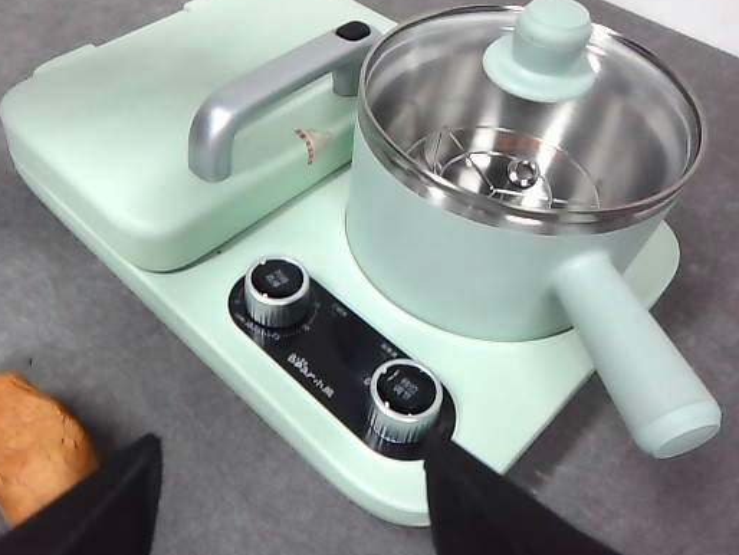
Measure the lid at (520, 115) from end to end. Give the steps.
Physical size ≈ 15.4 cm
Endpoints: (360, 115), (699, 115)
Size in the image = 699 − 360 = 339 px
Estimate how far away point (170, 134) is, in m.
0.369
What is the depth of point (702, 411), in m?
0.233
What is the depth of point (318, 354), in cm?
32.1
